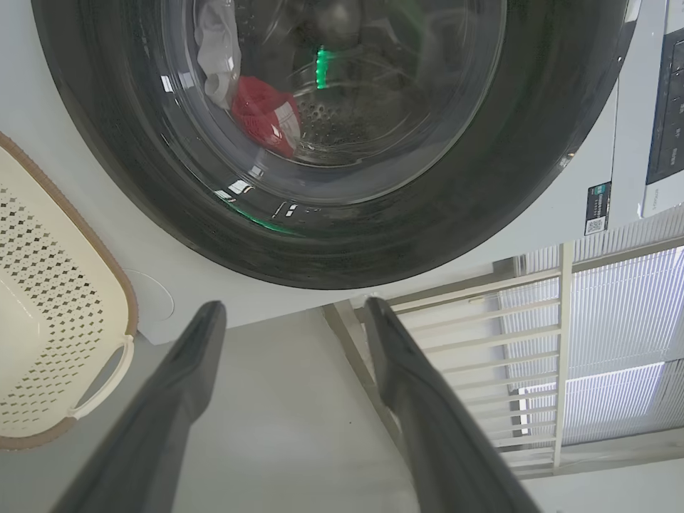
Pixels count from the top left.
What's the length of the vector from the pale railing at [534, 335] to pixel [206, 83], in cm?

181.1

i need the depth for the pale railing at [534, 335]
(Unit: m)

1.715

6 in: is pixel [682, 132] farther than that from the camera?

yes

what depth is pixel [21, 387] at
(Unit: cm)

35.3

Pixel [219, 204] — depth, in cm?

37.8

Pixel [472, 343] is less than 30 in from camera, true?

no

